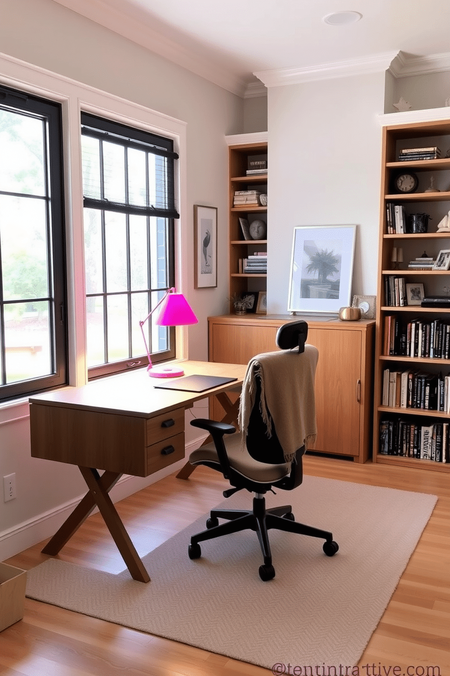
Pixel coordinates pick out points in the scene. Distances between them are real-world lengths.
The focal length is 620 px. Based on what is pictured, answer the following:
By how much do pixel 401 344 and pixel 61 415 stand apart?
2.48 meters

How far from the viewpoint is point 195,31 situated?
3.66m

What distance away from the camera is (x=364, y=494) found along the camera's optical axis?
3643 mm

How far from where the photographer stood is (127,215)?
3.69 m

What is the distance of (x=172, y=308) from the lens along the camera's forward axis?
3.16m

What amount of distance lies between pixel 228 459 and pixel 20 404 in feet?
3.30

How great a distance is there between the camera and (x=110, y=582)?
264cm

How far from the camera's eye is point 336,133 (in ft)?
14.3

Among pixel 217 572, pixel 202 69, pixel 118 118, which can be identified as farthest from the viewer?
pixel 202 69

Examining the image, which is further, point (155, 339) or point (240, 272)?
point (240, 272)

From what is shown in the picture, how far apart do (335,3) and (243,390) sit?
85.0 inches

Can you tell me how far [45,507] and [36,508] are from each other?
56mm

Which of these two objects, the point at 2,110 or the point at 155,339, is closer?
the point at 2,110

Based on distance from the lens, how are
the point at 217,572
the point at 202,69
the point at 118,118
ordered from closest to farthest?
the point at 217,572 < the point at 118,118 < the point at 202,69

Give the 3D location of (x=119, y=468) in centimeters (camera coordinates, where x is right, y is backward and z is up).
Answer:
(-44, -260, -54)

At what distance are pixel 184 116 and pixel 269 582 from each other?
294cm

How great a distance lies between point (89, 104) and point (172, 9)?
0.71 metres

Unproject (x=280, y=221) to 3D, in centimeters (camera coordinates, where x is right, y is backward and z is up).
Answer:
(41, -463, 86)

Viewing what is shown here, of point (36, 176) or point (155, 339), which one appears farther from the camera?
point (155, 339)

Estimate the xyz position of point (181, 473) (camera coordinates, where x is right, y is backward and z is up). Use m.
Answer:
(-0.28, -3.95, -0.86)

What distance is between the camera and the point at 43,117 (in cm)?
300

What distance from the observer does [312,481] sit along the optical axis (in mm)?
3852

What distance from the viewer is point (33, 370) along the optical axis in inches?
121
